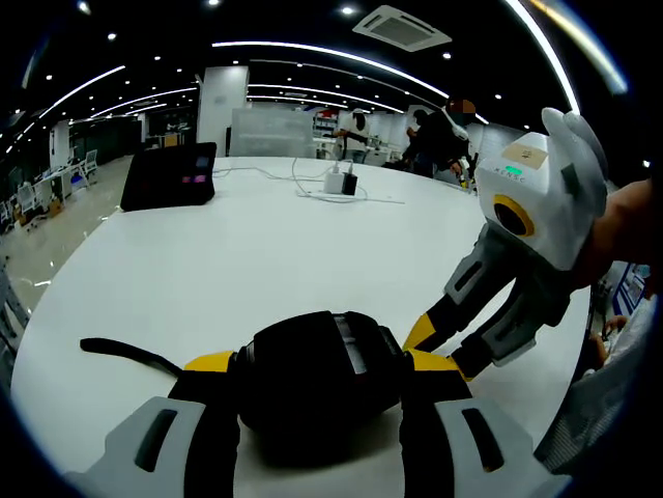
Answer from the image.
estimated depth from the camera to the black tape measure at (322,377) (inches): 2.9
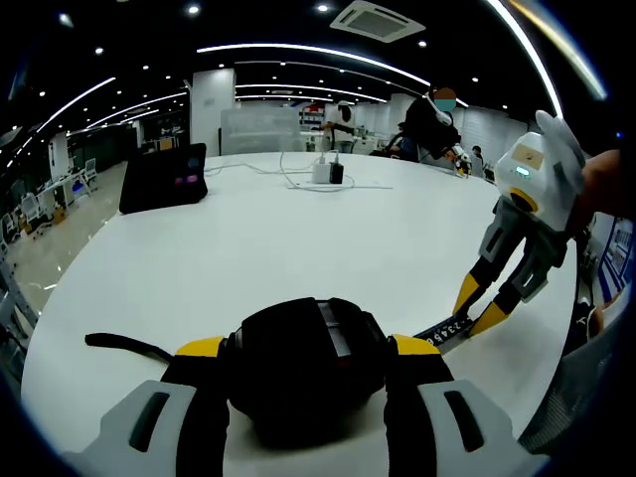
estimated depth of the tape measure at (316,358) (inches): 2.9
